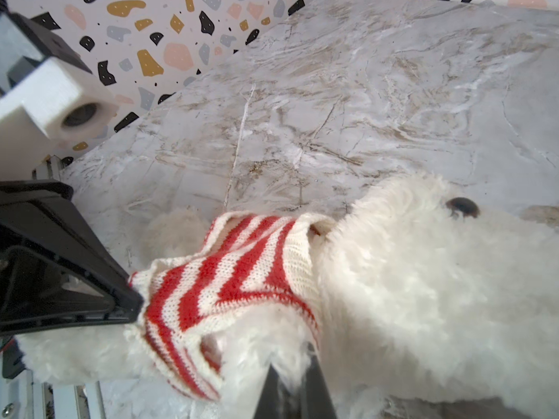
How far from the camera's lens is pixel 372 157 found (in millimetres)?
307

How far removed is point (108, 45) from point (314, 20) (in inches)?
16.26

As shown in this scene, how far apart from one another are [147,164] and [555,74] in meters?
0.56

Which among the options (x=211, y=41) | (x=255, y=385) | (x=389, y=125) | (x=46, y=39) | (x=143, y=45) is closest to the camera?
(x=255, y=385)

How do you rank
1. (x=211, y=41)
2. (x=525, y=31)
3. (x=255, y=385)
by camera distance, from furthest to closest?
(x=211, y=41) > (x=525, y=31) > (x=255, y=385)

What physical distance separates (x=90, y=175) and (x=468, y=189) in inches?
21.75

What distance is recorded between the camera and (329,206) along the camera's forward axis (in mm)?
288

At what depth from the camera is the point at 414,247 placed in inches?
4.86

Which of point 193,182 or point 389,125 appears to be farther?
point 193,182

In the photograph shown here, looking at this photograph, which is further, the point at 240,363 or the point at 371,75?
the point at 371,75

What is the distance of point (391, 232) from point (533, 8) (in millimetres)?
543

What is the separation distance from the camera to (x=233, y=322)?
121 mm

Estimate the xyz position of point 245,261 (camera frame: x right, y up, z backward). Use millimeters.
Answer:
(-18, -27, -151)

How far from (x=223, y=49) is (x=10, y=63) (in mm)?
592

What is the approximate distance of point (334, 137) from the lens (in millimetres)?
345

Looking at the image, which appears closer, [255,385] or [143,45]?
[255,385]

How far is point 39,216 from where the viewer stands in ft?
0.49

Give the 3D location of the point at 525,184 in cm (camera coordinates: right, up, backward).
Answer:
(22.7, 2.2, -23.4)

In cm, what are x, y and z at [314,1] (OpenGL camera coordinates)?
(8.4, 46.5, -62.8)

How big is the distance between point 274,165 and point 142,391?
0.25m

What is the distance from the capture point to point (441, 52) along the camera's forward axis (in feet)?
1.24

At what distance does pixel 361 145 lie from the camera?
1.062 ft

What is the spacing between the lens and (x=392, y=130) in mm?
321
